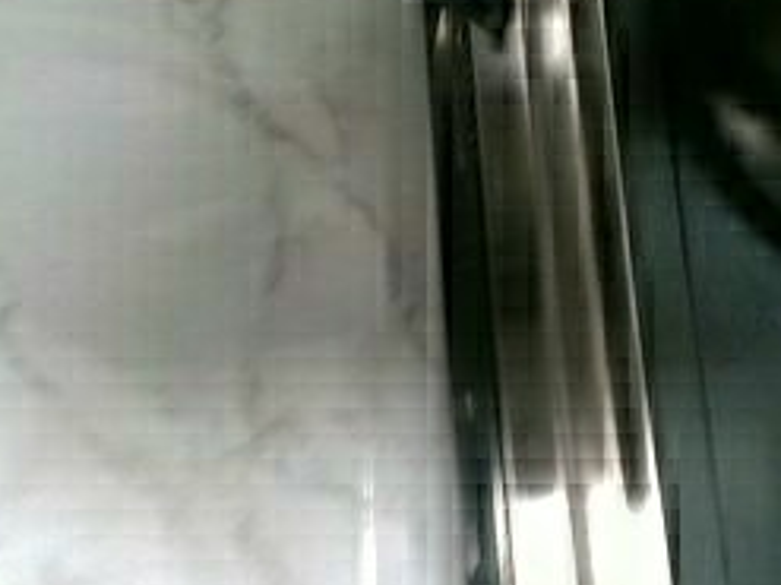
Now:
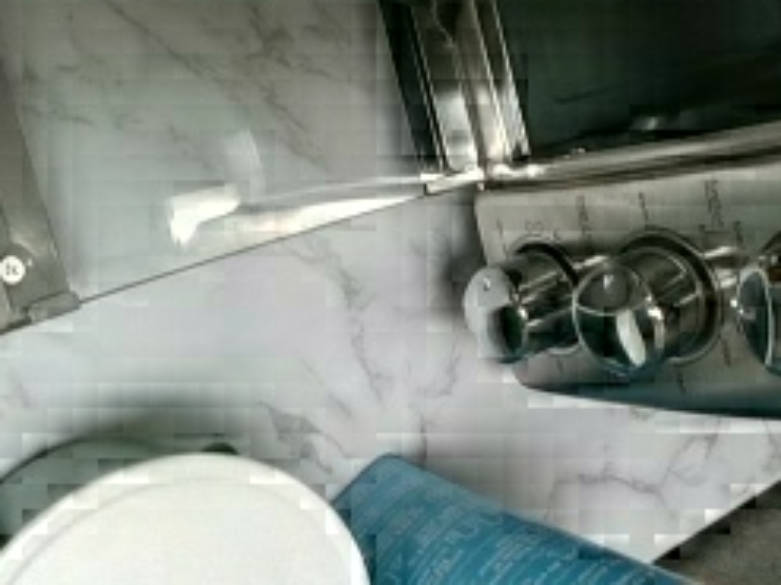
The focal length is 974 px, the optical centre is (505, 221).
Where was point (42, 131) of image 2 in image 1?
out of view
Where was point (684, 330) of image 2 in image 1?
out of view
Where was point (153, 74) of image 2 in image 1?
[40, 473]
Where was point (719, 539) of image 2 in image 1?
out of view
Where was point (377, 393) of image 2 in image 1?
out of view
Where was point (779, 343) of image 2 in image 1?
out of view
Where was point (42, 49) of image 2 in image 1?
out of view
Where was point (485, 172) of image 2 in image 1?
out of view
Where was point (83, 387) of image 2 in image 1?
out of view
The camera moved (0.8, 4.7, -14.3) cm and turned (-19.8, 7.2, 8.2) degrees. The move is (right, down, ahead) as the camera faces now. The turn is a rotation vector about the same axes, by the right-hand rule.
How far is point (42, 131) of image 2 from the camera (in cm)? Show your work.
Same point in image 1: out of view, so can't triangulate
Depth ~ 30.7 cm
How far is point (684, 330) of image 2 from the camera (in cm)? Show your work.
Same point in image 1: out of view, so can't triangulate
Depth ~ 29.0 cm
